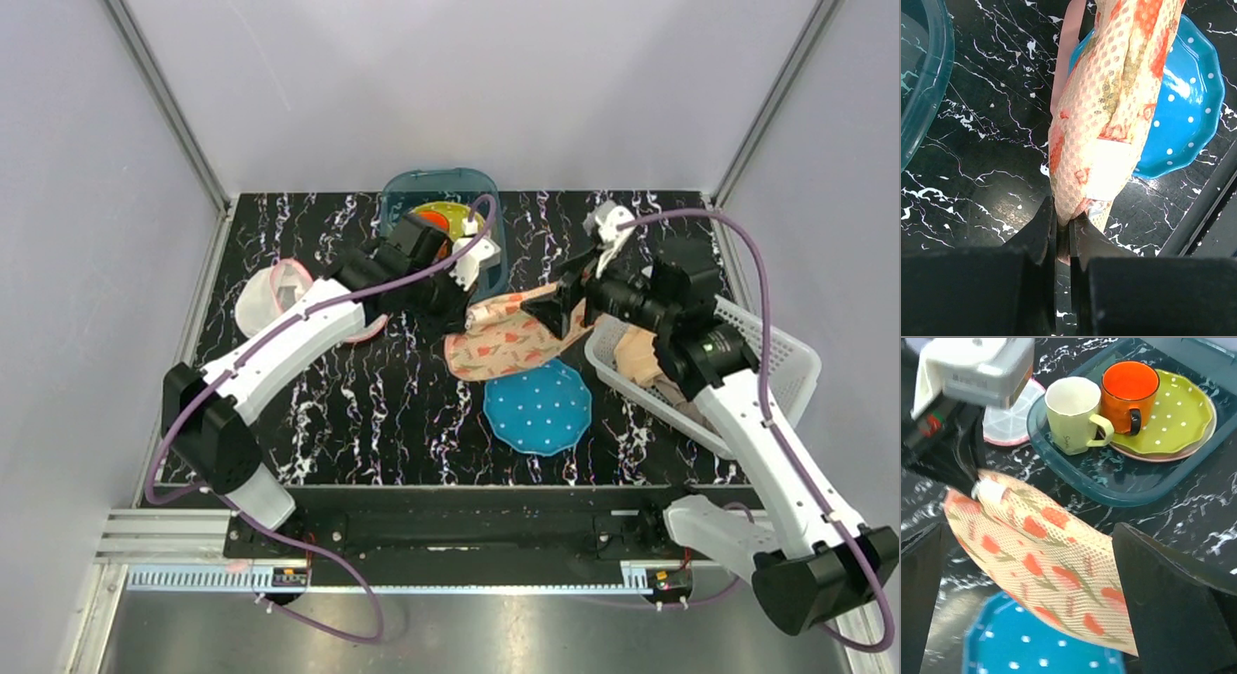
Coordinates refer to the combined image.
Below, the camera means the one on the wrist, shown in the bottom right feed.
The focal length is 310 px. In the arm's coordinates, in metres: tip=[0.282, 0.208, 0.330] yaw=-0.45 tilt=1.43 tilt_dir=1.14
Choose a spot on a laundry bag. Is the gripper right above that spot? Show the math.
Laundry bag: at (1048, 560)
Where the gripper would land: (1051, 597)
Gap right in the picture ≈ 0.001 m
Gap up in the picture ≈ 0.024 m
Picture right, in the arm's axes = (cos(yaw), sin(yaw)) = (cos(-0.45), sin(-0.45)) = (0.900, -0.435)
Picture up, in the arm's axes = (-sin(yaw), cos(yaw)) = (0.435, 0.900)
Move = gap right × picture right + gap up × picture up = 0.001 × (0.900, -0.435) + 0.024 × (0.435, 0.900) = (0.011, 0.021) m
New position = tip + move = (0.282, 0.208) + (0.011, 0.021) = (0.293, 0.229) m
Distance to move = √(0.011² + 0.021²) = 0.024 m
Lined up (within 0.02 m)? 0.024 ≥ 0.02, so no
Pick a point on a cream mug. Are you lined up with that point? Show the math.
Cream mug: at (1071, 410)
Where the gripper would land: (1051, 597)
Gap right in the picture ≈ 0.037 m
Gap up in the picture ≈ 0.271 m
Picture right, in the arm's axes = (cos(yaw), sin(yaw)) = (cos(-0.45), sin(-0.45)) = (0.900, -0.435)
Picture up, in the arm's axes = (-sin(yaw), cos(yaw)) = (0.435, 0.900)
Move = gap right × picture right + gap up × picture up = 0.037 × (0.900, -0.435) + 0.271 × (0.435, 0.900) = (0.151, 0.228) m
New position = tip + move = (0.282, 0.208) + (0.151, 0.228) = (0.433, 0.436) m
Distance to move = √(0.151² + 0.228²) = 0.273 m
Lined up (within 0.02 m)? 0.273 ≥ 0.02, so no
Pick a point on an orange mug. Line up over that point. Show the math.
Orange mug: at (1129, 386)
Where the gripper would land: (1051, 597)
Gap right in the picture ≈ 0.129 m
Gap up in the picture ≈ 0.326 m
Picture right, in the arm's axes = (cos(yaw), sin(yaw)) = (cos(-0.45), sin(-0.45)) = (0.900, -0.435)
Picture up, in the arm's axes = (-sin(yaw), cos(yaw)) = (0.435, 0.900)
Move = gap right × picture right + gap up × picture up = 0.129 × (0.900, -0.435) + 0.326 × (0.435, 0.900) = (0.258, 0.237) m
New position = tip + move = (0.282, 0.208) + (0.258, 0.237) = (0.540, 0.445) m
Distance to move = √(0.258² + 0.237²) = 0.350 m
Already lined up (within 0.02 m)? 0.350 ≥ 0.02, so no
